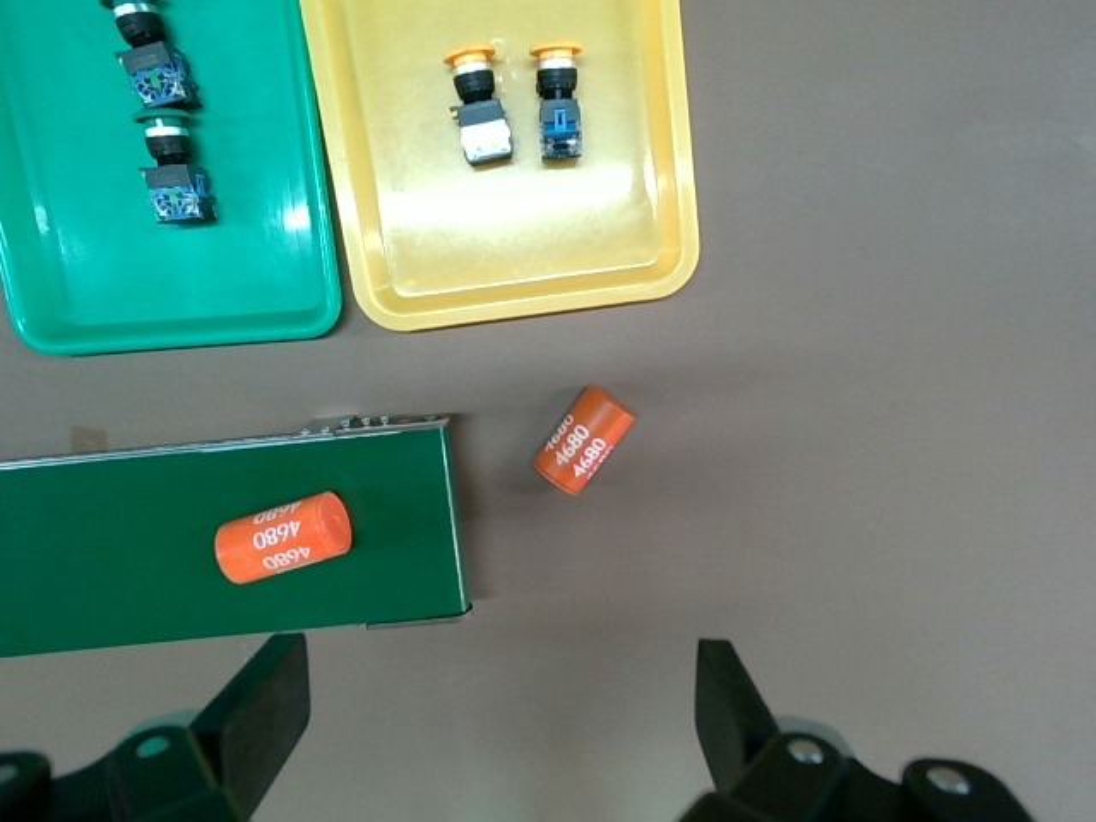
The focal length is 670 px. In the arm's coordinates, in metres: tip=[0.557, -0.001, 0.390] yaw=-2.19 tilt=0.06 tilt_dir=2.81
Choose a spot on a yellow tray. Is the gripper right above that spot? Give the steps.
Yellow tray: at (454, 244)
Spot straight below the gripper: (526, 403)
Error right in the picture: about -0.053 m
Error up in the picture: about 0.130 m
Picture right, in the arm's axes = (cos(yaw), sin(yaw)) = (cos(-2.19), sin(-2.19)) = (-0.580, -0.814)
Picture up, in the arm's axes = (-sin(yaw), cos(yaw)) = (0.814, -0.580)
Move = error right * picture right + error up * picture up = -0.053 * (-0.580, -0.814) + 0.130 * (0.814, -0.580) = (0.137, -0.032) m
Target = tip + move = (0.557, -0.001) + (0.137, -0.032) = (0.694, -0.033) m
Length of the move = sqrt(0.137^2 + (-0.032)^2) = 0.141 m
Lined up (within 0.02 m)? 0.141 >= 0.02, so no
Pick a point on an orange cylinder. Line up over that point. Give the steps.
Orange cylinder: at (305, 531)
Spot straight below the gripper: (526, 403)
Error right in the picture: about -0.158 m
Error up in the picture: about -0.076 m
Picture right, in the arm's axes = (cos(yaw), sin(yaw)) = (cos(-2.19), sin(-2.19)) = (-0.580, -0.814)
Picture up, in the arm's axes = (-sin(yaw), cos(yaw)) = (0.814, -0.580)
Move = error right * picture right + error up * picture up = -0.158 * (-0.580, -0.814) + (-0.076) * (0.814, -0.580) = (0.030, 0.173) m
Target = tip + move = (0.557, -0.001) + (0.030, 0.173) = (0.587, 0.172) m
Length of the move = sqrt(0.030^2 + 0.173^2) = 0.176 m
Lined up already (within 0.02 m)? 0.176 >= 0.02, so no
